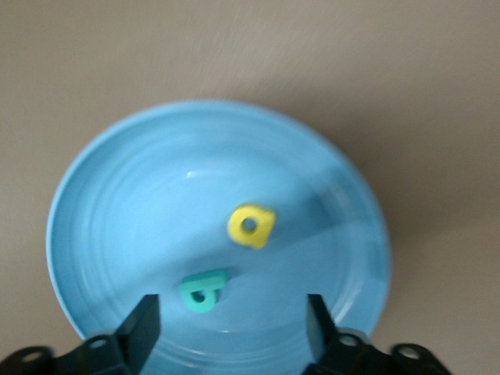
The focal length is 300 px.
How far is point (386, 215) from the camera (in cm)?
18.5
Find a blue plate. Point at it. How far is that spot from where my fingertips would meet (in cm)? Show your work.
Where the fingertips would meet: pixel (233, 305), depth ≈ 16.4 cm
Blue plate: pixel (144, 203), depth ≈ 18.3 cm
Forward = object depth − fingertip depth = 18.3 − 16.4 = 1.9 cm
Right of the fingertips ≈ -5.5 cm
Down from the fingertips ≈ -5.5 cm
Total distance = √(forward² + right² + down²) = √(1.9² + (-5.5)² + (-5.5)²) = 8.0 cm
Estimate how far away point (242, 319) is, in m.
0.202
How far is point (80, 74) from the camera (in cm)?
17.2
